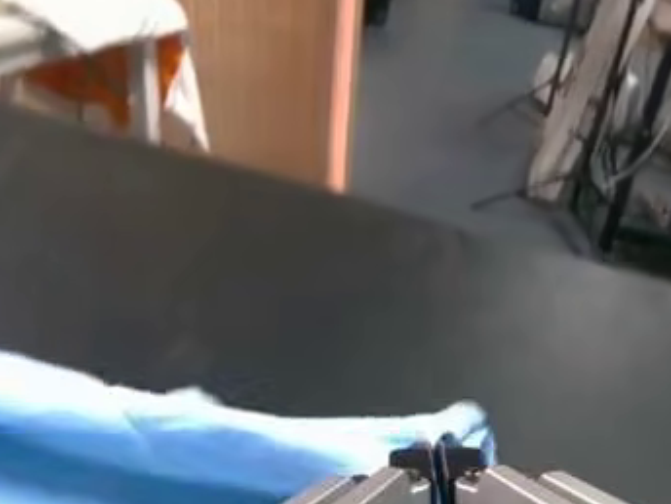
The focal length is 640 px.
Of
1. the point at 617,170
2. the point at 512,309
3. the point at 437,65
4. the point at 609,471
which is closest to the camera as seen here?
the point at 609,471

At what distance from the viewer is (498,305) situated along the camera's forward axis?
44.5 centimetres

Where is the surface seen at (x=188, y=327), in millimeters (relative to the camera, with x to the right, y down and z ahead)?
(-88, 46, 400)

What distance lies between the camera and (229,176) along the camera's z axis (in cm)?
57.7

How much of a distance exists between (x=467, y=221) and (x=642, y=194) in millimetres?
894

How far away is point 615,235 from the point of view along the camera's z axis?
7.125 ft

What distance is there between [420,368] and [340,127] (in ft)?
4.251

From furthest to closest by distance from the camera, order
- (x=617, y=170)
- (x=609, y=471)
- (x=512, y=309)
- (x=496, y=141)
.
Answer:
(x=496, y=141) → (x=617, y=170) → (x=512, y=309) → (x=609, y=471)

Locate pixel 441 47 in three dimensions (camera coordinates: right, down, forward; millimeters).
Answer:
(725, -1359, 4367)

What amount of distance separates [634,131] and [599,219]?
347 mm

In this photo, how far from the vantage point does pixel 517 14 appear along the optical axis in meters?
5.572

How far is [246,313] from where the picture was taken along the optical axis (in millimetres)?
415

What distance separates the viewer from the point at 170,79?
1285mm

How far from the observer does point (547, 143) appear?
105.81 inches

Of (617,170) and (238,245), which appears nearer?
(238,245)

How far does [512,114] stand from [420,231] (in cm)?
310.0

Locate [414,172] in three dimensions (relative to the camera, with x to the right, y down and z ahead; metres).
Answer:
(0.332, -0.322, 2.663)

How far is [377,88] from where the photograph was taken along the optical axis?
352.1 centimetres

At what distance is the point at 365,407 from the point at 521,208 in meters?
2.246

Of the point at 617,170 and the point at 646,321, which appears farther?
the point at 617,170

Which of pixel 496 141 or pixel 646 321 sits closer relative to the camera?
pixel 646 321

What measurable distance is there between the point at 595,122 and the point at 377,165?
0.945 meters

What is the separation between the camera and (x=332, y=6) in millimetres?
1886
